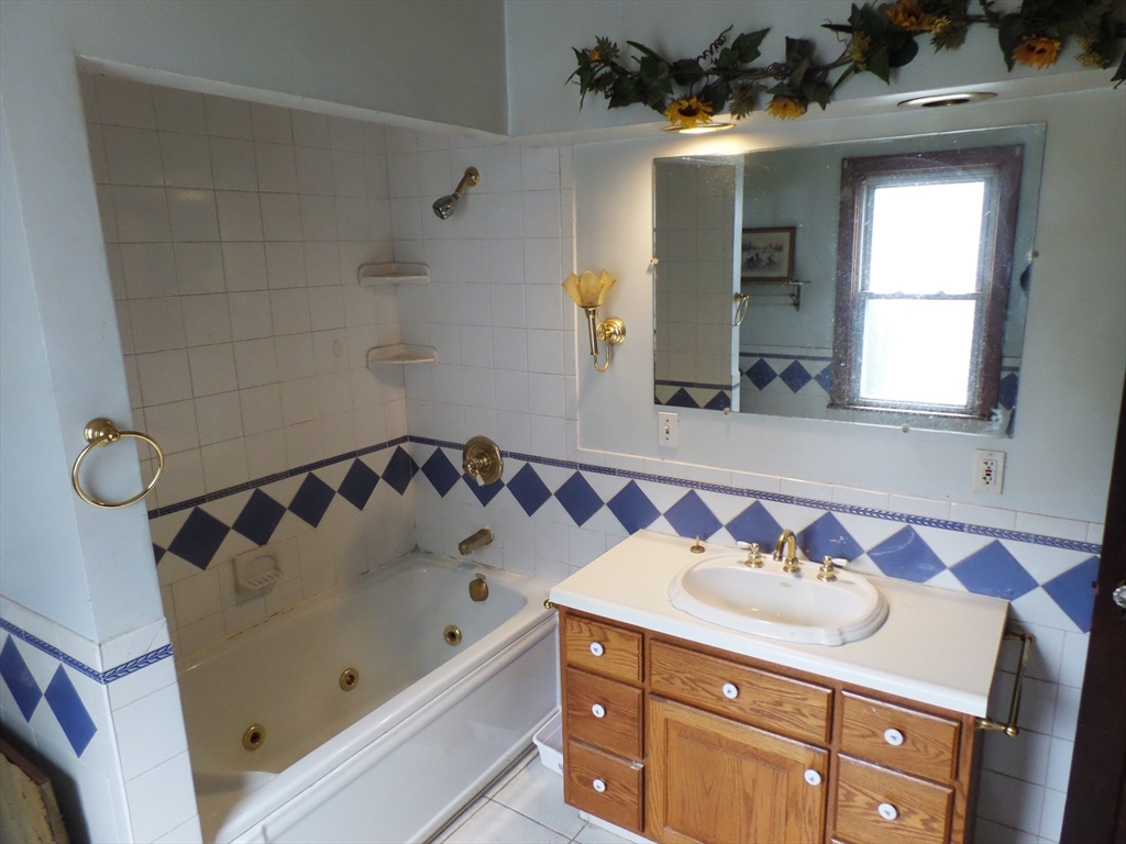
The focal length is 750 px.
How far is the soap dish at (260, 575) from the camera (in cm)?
255.3
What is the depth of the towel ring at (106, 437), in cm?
131.8
